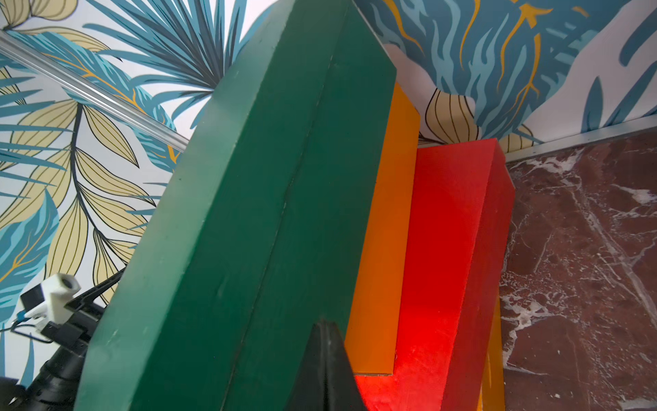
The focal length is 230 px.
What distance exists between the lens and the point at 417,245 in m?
0.293

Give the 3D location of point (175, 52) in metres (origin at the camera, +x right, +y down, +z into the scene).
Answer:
(-0.302, -0.286, 0.472)

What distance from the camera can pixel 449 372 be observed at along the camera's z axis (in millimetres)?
218

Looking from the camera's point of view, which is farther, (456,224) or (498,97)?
(498,97)

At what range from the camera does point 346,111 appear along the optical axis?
0.179 meters

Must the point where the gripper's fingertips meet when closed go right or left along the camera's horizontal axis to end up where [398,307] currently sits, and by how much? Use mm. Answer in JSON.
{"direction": "right", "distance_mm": 86}

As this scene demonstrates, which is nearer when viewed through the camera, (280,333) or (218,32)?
(280,333)

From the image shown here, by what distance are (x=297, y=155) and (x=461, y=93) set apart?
1.335ft

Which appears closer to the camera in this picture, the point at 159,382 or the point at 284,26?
the point at 159,382

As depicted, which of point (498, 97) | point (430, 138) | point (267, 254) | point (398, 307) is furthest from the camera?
point (430, 138)

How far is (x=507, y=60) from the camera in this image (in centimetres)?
35.2

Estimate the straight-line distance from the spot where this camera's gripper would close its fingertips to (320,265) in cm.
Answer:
5.9

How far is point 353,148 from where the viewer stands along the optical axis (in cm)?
18.2

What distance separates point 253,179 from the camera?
0.123 m

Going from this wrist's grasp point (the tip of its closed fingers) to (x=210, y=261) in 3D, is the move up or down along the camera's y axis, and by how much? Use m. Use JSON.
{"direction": "up", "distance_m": 0.025}

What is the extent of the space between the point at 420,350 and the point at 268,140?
0.246m

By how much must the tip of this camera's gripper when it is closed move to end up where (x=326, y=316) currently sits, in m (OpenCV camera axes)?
(0.002, 0.021, 0.060)

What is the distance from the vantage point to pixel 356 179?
0.602 ft

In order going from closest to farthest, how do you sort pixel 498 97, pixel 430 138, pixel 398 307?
1. pixel 398 307
2. pixel 498 97
3. pixel 430 138

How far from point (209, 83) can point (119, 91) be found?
0.960 feet

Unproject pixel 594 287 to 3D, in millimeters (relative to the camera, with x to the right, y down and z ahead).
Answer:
(383, 112, 324)

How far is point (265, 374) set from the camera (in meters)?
0.121

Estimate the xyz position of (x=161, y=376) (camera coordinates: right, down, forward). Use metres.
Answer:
(-0.064, 0.064, 0.091)

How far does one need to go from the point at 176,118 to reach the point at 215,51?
291mm

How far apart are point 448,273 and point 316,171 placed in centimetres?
20.1

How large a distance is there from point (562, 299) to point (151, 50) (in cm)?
84.2

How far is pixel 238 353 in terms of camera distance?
11.2 cm
